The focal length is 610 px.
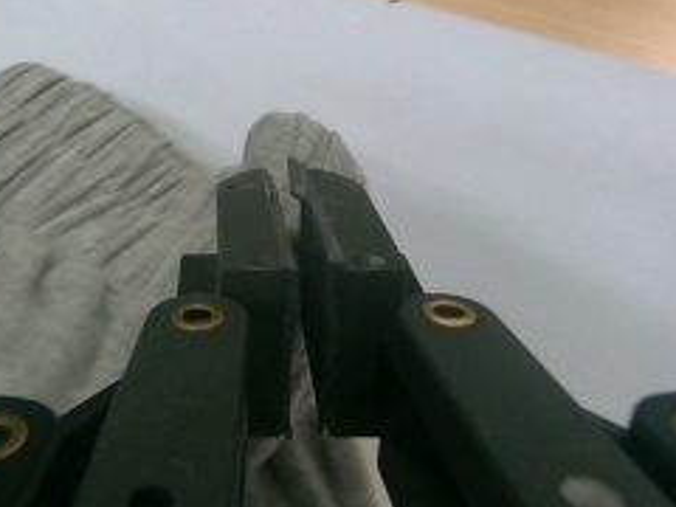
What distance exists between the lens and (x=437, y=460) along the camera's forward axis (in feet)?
0.22

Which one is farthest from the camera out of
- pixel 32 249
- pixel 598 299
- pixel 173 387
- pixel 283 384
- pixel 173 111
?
pixel 173 111

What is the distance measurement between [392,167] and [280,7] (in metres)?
0.09

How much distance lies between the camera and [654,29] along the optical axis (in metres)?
0.26

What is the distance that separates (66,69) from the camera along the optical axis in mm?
222

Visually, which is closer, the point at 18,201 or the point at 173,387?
the point at 173,387

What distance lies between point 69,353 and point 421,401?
87 millimetres

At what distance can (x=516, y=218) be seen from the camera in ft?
0.61

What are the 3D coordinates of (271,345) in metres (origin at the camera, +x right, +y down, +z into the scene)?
(-0.009, 0.012, 0.080)

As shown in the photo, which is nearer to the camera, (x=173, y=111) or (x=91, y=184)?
(x=91, y=184)

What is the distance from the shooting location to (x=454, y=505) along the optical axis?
2.50 inches

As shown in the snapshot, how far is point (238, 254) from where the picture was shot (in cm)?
8.0

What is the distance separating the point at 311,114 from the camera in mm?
208

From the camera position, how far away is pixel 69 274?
134 mm

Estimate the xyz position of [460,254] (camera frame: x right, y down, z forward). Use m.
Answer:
(0.034, 0.000, 0.179)

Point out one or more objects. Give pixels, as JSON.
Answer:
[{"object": "elastic waistband", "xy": [26, 145]}]

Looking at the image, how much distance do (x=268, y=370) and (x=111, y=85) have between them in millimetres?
174
